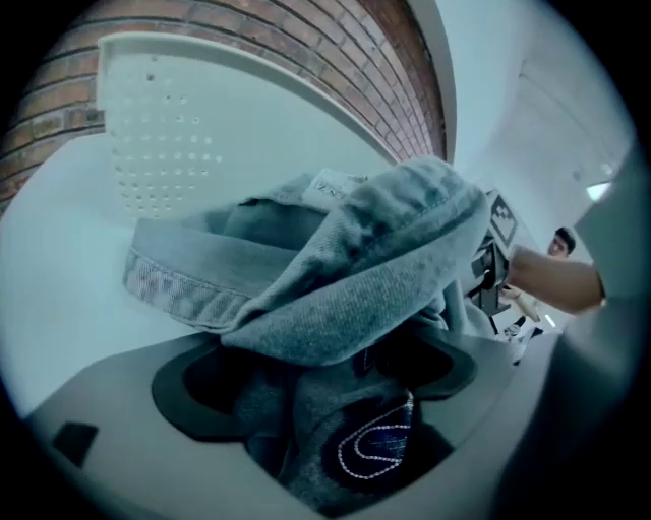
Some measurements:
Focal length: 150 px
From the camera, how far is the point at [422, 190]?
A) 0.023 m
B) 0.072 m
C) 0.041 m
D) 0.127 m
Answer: B
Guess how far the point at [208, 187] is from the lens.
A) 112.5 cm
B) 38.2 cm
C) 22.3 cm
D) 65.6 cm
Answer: C
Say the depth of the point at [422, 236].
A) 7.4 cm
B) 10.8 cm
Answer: A
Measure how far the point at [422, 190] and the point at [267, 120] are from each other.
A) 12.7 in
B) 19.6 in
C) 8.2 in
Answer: A
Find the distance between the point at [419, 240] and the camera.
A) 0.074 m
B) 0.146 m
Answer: A
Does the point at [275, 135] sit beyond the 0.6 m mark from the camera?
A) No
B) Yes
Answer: A
